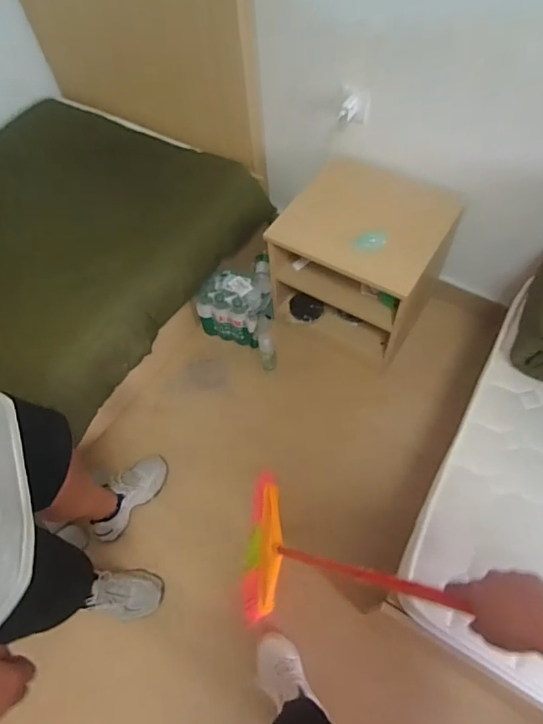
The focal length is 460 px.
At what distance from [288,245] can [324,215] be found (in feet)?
0.57

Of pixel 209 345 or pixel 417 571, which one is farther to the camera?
pixel 209 345

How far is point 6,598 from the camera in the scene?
25.00 inches

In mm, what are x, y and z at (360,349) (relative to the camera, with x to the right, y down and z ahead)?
(349, -50, 1811)

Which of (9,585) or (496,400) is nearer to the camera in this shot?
(9,585)

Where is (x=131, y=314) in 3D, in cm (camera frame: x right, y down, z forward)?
(-44.6, -15.3, 148.1)

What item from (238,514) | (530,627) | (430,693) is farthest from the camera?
(238,514)

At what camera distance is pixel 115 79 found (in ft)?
7.20

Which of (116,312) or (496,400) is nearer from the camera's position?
(496,400)

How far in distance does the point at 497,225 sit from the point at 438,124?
40.6cm

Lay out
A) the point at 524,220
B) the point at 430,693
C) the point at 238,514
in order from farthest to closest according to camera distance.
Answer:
the point at 238,514
the point at 524,220
the point at 430,693

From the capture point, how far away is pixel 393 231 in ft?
4.96

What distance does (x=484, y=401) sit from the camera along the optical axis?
1.22 meters

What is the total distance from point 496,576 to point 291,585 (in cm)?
87.9

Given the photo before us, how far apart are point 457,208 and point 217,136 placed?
1.14m

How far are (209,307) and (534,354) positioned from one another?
1088mm

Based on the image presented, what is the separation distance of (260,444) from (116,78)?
72.36 inches

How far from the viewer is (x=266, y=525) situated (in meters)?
1.28

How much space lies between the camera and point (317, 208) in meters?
1.58

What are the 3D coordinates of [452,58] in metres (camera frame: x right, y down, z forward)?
(0.576, -0.965, 1.476)

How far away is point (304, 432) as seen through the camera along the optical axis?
6.048ft

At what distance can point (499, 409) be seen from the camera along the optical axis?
1.20m

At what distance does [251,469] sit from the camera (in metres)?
1.79
